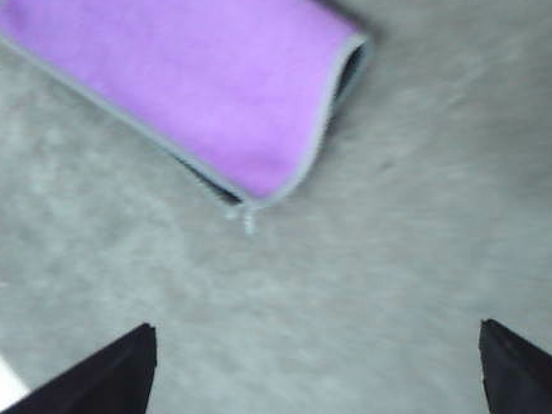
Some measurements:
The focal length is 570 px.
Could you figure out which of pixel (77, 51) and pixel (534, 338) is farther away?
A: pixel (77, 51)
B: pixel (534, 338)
A

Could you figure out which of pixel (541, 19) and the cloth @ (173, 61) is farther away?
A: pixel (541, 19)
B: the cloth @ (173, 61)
B

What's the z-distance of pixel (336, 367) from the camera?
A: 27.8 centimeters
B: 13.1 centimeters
A

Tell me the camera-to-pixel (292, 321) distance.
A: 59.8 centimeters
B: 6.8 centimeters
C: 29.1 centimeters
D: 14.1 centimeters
C

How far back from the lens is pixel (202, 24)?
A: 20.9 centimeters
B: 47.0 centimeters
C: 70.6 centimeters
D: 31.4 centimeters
D

